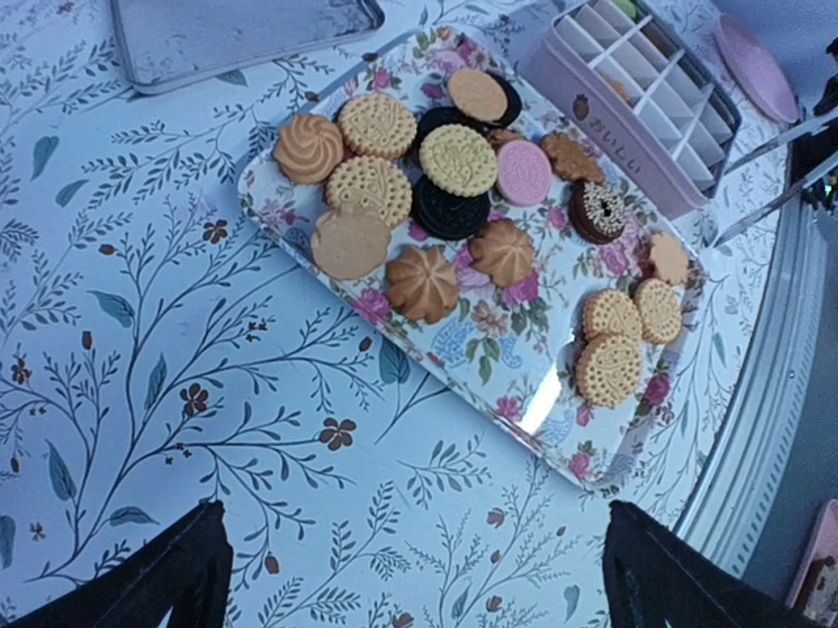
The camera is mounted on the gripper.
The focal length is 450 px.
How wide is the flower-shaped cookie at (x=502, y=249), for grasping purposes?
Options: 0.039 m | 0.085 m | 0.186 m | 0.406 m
0.039 m
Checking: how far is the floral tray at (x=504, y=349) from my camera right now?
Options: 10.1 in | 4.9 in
10.1 in
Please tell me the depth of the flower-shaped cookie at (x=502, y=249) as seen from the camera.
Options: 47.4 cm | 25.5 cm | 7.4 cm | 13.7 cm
25.5 cm
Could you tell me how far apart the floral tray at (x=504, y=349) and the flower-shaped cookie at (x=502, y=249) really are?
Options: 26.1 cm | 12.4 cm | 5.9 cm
5.9 cm
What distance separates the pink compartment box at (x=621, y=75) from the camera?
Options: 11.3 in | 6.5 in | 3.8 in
11.3 in
